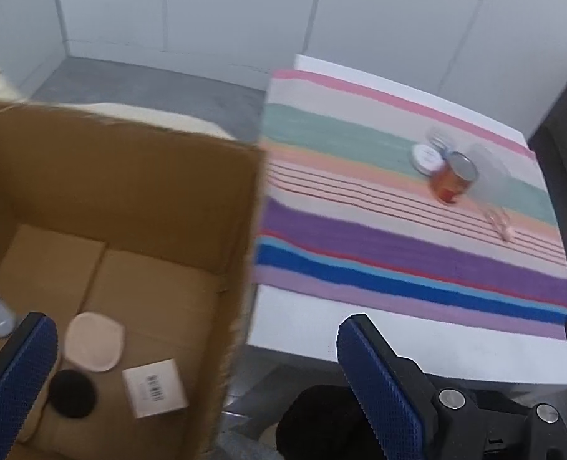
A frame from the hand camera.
<question>Point x=342, y=19 — depth?</question>
<answer>It's 102.1 centimeters away.</answer>
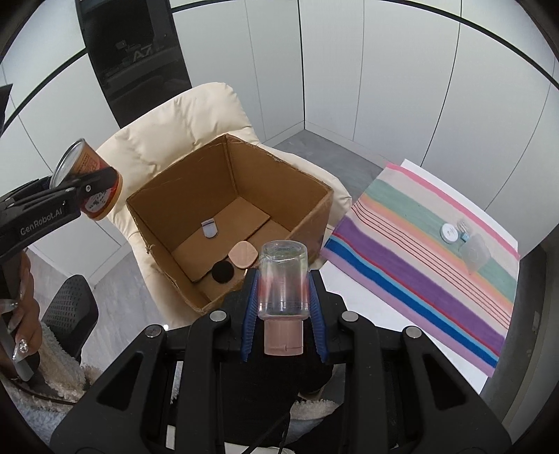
<question>Point x=180, y=191 — depth?</question>
<answer>It's 45.6 centimeters away.</answer>
